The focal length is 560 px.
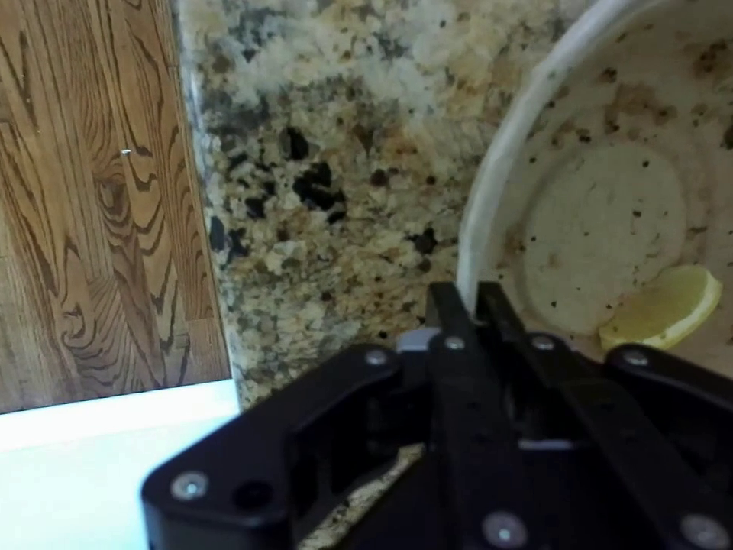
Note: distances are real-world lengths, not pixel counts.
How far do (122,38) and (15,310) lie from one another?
22.46 inches

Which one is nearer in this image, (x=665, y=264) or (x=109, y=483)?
(x=665, y=264)

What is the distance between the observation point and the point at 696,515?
2.77 inches

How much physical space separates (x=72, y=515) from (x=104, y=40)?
0.835 meters

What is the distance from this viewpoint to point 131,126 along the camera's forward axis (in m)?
1.064

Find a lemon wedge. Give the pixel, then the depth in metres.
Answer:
(661,308), 0.216 metres

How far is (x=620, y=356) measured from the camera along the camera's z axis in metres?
0.122

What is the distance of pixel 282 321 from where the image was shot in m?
0.236

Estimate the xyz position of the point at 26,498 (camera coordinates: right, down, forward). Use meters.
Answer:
(-0.591, 0.389, 0.975)

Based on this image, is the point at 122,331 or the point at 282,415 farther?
the point at 122,331

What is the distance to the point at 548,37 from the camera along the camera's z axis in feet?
0.731

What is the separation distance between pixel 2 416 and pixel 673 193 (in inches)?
52.65

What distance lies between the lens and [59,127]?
1047mm

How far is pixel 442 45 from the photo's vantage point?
8.61 inches

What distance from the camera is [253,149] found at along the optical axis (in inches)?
8.60

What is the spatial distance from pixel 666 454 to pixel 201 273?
3.716 ft

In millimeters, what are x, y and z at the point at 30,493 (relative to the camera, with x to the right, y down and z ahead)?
(-588, 383, 981)
